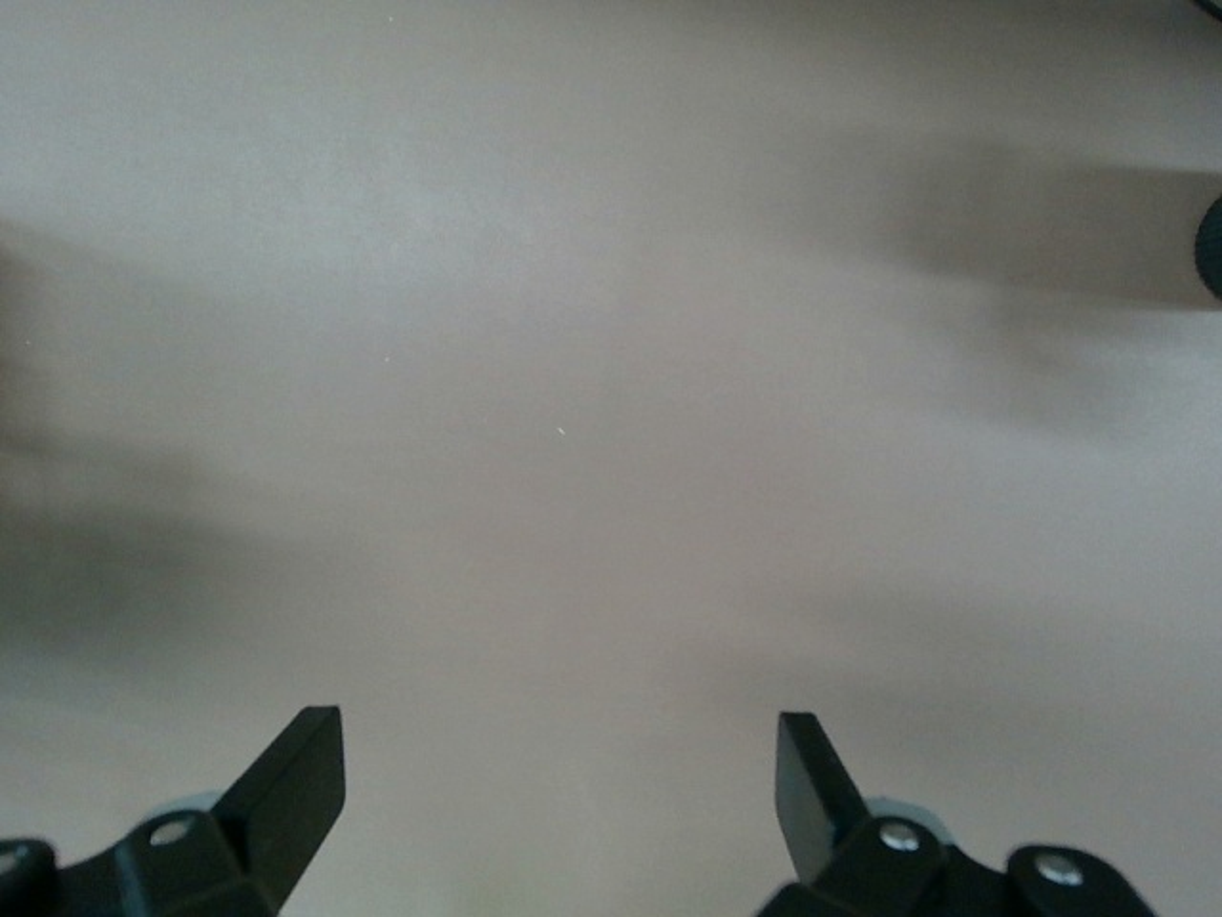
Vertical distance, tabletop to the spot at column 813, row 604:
0.0 cm
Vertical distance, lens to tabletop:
58.1 cm
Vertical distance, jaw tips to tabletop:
42.7 cm
